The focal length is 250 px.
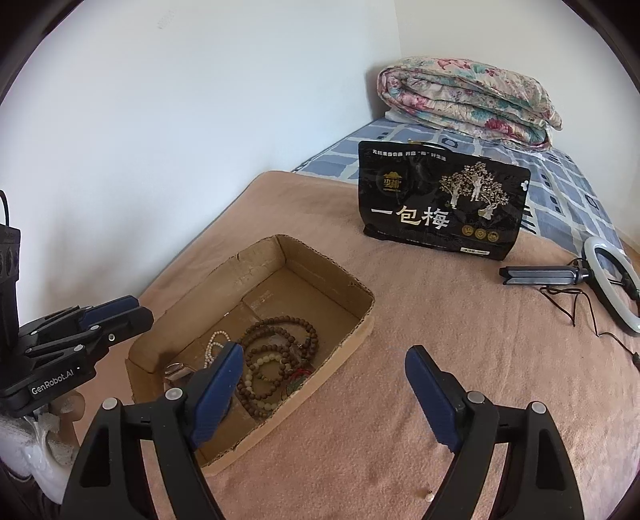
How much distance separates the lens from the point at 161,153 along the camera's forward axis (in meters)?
0.321

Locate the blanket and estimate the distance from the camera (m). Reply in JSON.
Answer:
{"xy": [440, 340], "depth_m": 0.250}

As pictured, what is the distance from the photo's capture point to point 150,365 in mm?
244

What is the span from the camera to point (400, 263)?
332 mm

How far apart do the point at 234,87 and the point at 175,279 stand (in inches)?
15.79

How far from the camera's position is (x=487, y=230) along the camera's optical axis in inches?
10.80

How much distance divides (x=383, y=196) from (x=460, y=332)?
202 millimetres

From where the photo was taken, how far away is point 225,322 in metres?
0.301

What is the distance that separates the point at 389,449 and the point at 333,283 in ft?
0.622

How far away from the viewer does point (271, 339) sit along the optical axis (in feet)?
0.903

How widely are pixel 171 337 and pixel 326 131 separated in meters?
0.704

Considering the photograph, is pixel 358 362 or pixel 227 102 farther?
pixel 227 102

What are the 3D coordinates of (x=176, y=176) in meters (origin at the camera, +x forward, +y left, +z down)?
(0.366, 0.267, -0.186)

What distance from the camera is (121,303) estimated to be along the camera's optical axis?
149mm

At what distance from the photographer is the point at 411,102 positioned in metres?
0.714

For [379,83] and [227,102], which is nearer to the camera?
[227,102]

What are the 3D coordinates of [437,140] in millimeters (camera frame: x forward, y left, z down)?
(662, -383, -457)

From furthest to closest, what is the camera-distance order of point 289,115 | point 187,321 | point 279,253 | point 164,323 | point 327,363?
point 289,115
point 279,253
point 187,321
point 164,323
point 327,363
